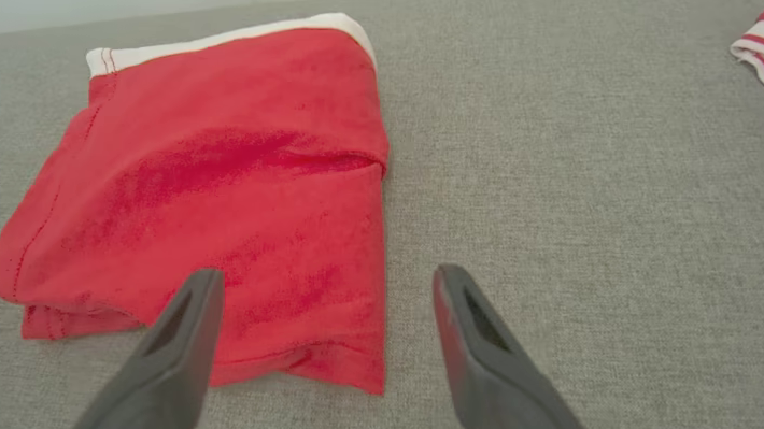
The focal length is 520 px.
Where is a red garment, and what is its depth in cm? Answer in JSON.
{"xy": [213, 170], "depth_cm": 22.5}
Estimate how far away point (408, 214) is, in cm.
23.7
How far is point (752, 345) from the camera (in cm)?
18.1
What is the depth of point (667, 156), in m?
0.234
